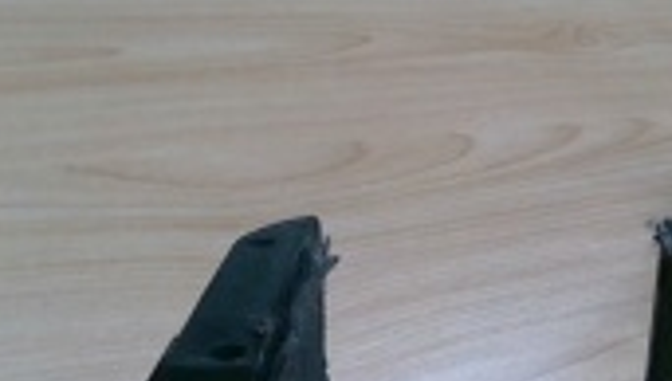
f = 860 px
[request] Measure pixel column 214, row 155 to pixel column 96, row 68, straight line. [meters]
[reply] The distance is about 0.056 m.
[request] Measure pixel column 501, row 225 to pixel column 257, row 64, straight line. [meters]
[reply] The distance is about 0.110 m.
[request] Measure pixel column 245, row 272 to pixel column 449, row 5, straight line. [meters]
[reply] The distance is about 0.309 m.
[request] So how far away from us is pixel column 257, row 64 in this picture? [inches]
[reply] The camera is 12.8 in from pixel column 257, row 64.
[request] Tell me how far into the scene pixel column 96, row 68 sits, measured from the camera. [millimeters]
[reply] Around 308 mm.
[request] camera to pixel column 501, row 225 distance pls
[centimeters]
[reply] 28.9 cm.
